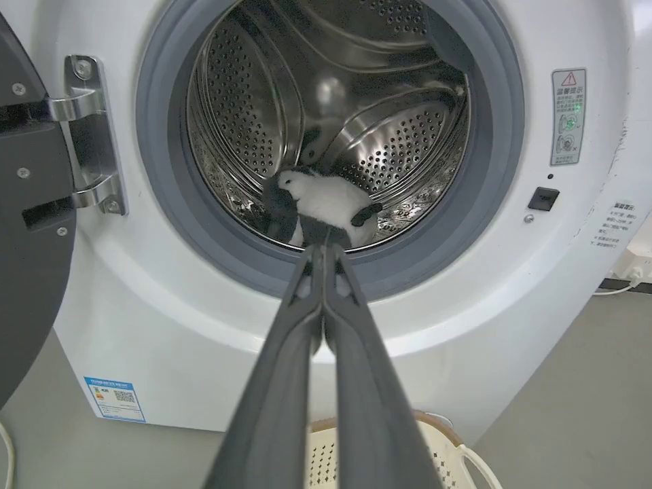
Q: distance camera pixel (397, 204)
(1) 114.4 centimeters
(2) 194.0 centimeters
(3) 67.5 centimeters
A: (3)
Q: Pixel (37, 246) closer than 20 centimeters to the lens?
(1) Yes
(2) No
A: (2)
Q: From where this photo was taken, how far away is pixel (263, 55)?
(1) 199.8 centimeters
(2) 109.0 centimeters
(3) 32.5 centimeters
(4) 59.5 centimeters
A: (4)
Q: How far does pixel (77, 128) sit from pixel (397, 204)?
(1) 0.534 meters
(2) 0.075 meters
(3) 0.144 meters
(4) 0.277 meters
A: (1)
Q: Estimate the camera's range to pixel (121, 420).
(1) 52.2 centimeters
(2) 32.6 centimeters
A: (1)
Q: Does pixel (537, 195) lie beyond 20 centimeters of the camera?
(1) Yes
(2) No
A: (1)
